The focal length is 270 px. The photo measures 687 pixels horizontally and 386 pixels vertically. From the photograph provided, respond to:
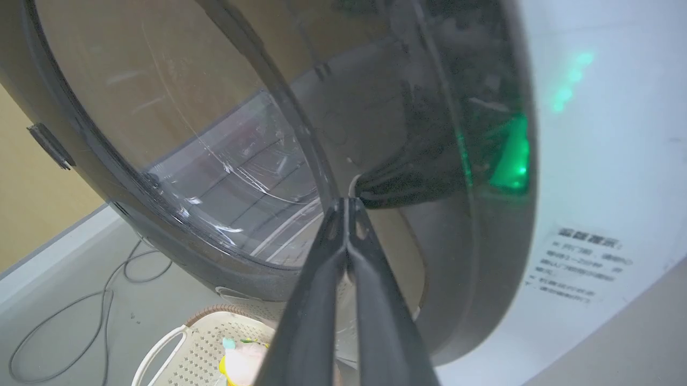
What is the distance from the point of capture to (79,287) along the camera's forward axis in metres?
0.75

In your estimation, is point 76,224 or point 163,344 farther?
point 76,224

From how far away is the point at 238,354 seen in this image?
408 mm

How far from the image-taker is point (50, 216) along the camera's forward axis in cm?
78.6

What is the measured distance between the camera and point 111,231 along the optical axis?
909 mm

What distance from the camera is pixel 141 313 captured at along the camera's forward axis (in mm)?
658

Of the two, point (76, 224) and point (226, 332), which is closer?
point (226, 332)

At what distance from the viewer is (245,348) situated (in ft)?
1.36

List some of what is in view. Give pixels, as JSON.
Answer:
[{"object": "door", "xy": [214, 134]}]

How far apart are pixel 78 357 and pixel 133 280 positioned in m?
0.21

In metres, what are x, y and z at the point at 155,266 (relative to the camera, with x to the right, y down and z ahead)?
(-0.543, 0.215, 0.761)

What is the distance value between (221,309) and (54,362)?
0.54 metres

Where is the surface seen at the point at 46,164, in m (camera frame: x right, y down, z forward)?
(-0.885, -0.088, 0.751)

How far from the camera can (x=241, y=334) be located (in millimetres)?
492

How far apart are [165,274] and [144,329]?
0.15 metres

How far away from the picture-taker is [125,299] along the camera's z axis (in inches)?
27.30

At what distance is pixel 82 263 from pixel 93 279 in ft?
0.37

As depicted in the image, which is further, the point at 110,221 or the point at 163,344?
the point at 110,221
